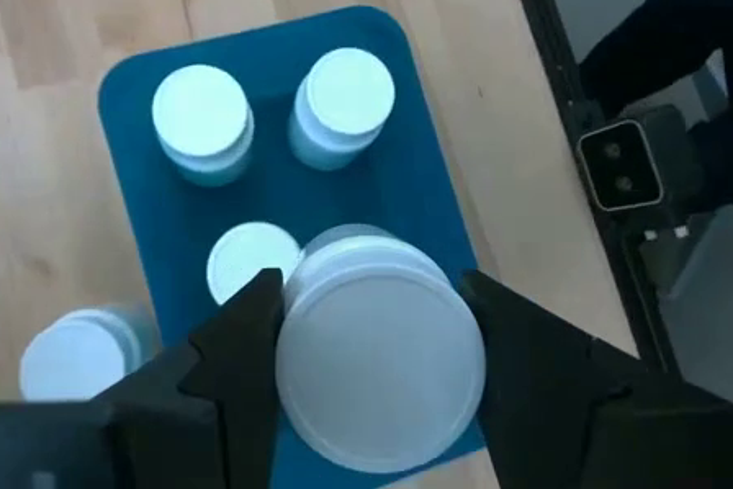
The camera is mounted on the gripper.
Which way must the round cap @ column 200, row 107 move to be centred horizontally in the photo, right or left?
Right
With the gripper camera view in mind, would the round cap @ column 200, row 107 be wider than 2 inches?
Nope
